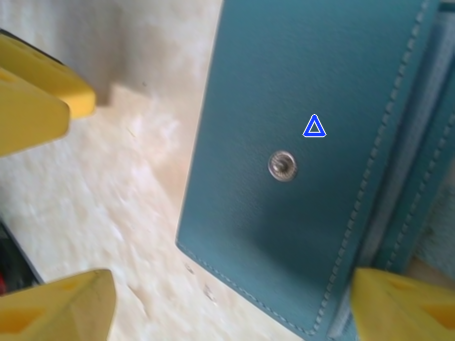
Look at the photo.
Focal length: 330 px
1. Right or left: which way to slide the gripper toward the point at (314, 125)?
right
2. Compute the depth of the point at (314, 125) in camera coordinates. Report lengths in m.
0.088 m
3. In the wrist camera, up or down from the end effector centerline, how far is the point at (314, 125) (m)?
0.043 m up
